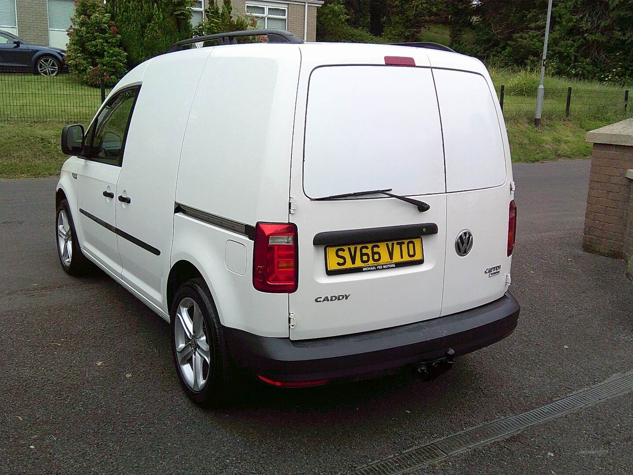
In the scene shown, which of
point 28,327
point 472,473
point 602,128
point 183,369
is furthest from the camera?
point 602,128

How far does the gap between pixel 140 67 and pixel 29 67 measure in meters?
17.0

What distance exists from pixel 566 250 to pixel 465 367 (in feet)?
12.4

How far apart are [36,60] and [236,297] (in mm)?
18953

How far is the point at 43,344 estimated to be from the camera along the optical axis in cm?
441

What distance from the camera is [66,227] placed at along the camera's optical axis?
5914 millimetres

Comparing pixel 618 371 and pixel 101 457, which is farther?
pixel 618 371

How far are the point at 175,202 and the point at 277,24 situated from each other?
2771 cm

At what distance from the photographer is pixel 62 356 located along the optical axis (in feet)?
13.9

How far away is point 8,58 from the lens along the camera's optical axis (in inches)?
752

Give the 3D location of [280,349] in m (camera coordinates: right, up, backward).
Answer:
(-0.17, -0.54, -3.05)

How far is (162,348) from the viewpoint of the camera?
4434mm

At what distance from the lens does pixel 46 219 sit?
8.23m

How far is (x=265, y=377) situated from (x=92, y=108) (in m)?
13.8

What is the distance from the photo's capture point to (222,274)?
324 centimetres

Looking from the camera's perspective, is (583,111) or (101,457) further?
(583,111)

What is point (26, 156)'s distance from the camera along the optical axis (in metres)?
12.6

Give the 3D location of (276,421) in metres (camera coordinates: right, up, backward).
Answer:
(-0.22, -1.03, -3.52)

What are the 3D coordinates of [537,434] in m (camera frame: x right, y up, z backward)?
(1.21, -1.08, -3.44)

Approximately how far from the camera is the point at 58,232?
617 centimetres

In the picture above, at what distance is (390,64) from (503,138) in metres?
0.99

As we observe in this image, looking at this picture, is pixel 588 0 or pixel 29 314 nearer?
pixel 29 314

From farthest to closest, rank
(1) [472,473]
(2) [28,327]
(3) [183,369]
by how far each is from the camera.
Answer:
(2) [28,327], (3) [183,369], (1) [472,473]
